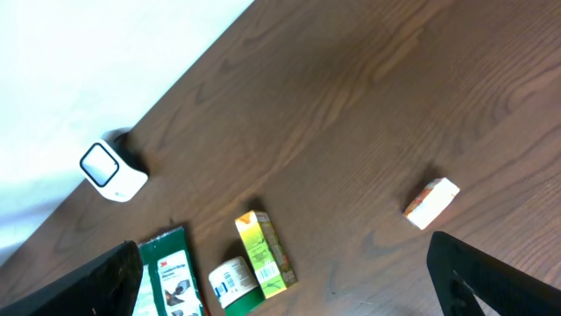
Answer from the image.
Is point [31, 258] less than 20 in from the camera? no
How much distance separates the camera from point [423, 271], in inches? 16.1 in
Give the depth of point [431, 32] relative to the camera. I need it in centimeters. 47.6 cm
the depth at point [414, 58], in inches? 18.8 in
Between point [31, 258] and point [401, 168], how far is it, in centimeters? 92.6 cm
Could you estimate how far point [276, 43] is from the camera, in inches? 23.3 in
